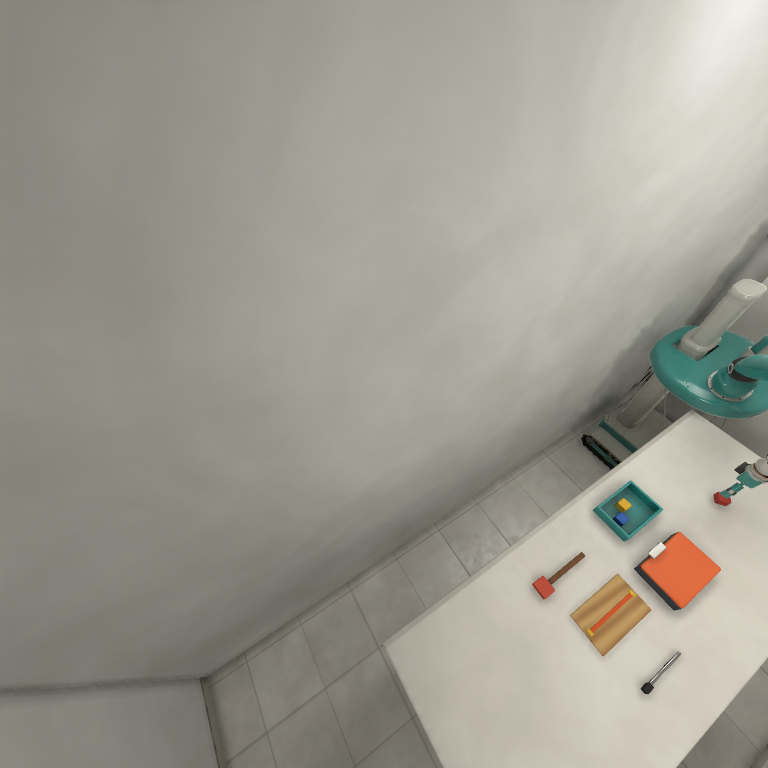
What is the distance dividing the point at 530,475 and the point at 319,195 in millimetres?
2271

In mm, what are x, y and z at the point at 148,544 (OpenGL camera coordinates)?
(-531, -362, -801)

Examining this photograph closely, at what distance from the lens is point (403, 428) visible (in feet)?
3.578

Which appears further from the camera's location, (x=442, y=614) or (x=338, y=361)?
(x=442, y=614)

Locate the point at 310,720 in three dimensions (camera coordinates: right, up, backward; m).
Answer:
(-0.341, -1.561, -1.649)

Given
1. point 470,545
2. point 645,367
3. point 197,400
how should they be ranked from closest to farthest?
1. point 197,400
2. point 470,545
3. point 645,367

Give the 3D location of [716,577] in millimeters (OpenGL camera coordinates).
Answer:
(1162, -676, -1243)

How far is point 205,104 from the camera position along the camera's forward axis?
362mm

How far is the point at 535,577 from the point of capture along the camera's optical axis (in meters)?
1.274

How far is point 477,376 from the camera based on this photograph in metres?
1.122

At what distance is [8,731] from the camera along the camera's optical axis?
859 mm

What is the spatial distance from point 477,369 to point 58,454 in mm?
966

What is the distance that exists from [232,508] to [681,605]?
4.691ft

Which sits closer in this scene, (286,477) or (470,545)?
(286,477)

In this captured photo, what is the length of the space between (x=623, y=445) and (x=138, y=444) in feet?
8.340

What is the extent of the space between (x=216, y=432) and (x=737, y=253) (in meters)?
2.433

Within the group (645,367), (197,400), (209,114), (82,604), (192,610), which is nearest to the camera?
(209,114)

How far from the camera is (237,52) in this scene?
35.0 centimetres

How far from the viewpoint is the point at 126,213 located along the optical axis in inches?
15.25

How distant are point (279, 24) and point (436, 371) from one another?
0.736 m

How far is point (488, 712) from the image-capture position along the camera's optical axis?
3.489 feet

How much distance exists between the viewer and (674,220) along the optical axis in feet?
3.687

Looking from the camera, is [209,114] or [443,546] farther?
[443,546]
